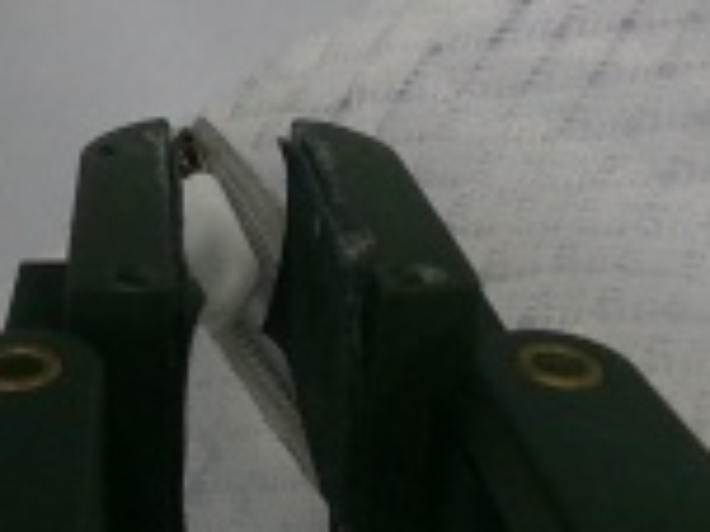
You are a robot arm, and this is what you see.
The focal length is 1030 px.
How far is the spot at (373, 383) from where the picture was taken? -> 7.5 centimetres.
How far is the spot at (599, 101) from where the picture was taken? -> 12.9 centimetres.
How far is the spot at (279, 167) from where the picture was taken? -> 11.9 centimetres.
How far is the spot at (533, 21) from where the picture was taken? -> 13.4 centimetres.
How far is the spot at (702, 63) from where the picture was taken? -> 12.8 centimetres.
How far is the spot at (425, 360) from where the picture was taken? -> 7.6 centimetres.
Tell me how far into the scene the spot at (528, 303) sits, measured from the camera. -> 12.1 centimetres.
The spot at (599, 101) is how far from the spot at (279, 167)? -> 4.0 centimetres.
